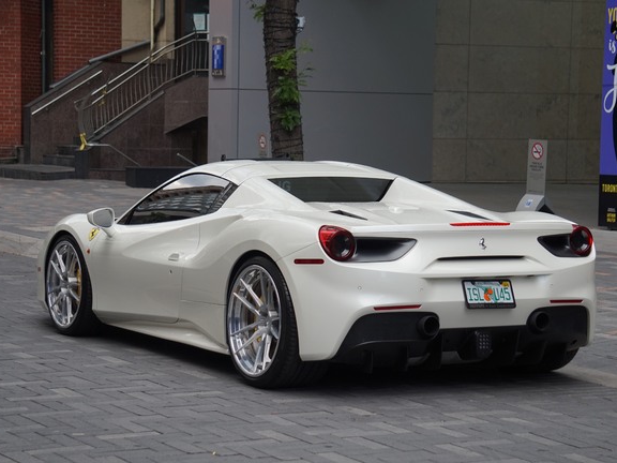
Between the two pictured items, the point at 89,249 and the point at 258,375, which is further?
the point at 89,249

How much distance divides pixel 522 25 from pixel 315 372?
21.3 m

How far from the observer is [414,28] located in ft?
83.5

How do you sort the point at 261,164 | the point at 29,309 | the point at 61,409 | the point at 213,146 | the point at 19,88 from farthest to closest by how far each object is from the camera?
the point at 19,88 → the point at 213,146 → the point at 29,309 → the point at 261,164 → the point at 61,409

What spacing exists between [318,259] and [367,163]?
18.6 meters

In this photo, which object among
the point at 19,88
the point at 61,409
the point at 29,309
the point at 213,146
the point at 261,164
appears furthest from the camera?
the point at 19,88

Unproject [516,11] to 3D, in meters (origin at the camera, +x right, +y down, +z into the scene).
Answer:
(4.37, -4.62, 27.13)

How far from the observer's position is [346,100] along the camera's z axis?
24936 millimetres

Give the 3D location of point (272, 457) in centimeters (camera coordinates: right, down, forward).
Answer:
(-15, 97, 558)

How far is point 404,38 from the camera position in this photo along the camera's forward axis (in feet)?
83.3

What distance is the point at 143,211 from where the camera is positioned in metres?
8.65

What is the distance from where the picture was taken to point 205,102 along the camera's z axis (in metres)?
26.5

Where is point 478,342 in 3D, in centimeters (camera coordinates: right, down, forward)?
(92, 60, 698)

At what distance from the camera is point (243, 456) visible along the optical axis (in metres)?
5.59

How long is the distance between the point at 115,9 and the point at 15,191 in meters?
8.31

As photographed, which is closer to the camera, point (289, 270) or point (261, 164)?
point (289, 270)

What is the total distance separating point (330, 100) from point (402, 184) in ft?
54.5

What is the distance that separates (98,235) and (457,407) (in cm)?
315

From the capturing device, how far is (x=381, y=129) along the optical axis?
83.3 ft

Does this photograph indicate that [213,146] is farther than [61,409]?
Yes

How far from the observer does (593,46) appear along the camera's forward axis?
27646 mm

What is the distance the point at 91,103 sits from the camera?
2759cm

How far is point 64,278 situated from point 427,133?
17703 mm
